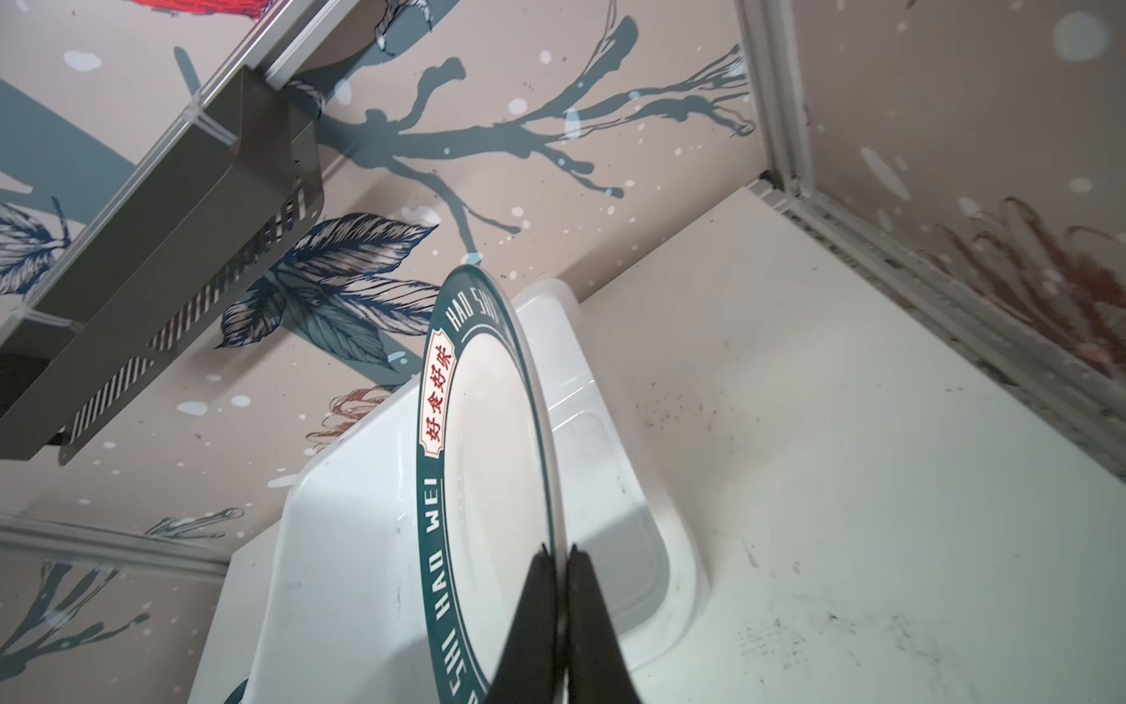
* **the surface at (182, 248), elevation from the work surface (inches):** 14.5
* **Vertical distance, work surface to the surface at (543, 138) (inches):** 7.8
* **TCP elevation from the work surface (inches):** 11.7
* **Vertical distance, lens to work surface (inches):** 15.2
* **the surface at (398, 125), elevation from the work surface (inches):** 11.9
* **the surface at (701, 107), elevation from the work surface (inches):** 4.3
